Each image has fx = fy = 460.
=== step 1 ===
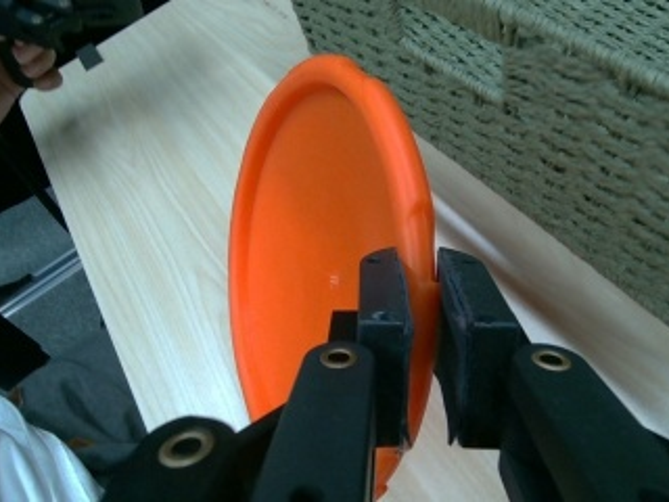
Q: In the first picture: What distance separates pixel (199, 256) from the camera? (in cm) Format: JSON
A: {"answer_cm": 32.6}
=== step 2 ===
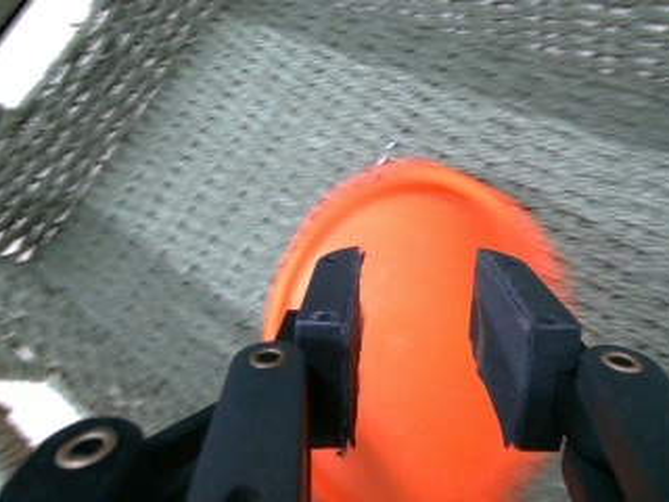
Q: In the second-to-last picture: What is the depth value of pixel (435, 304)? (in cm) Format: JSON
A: {"answer_cm": 9.1}
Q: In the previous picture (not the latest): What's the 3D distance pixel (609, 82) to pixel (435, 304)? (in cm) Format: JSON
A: {"answer_cm": 12.5}
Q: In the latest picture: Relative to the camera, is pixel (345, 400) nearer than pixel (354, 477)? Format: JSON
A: {"answer": true}
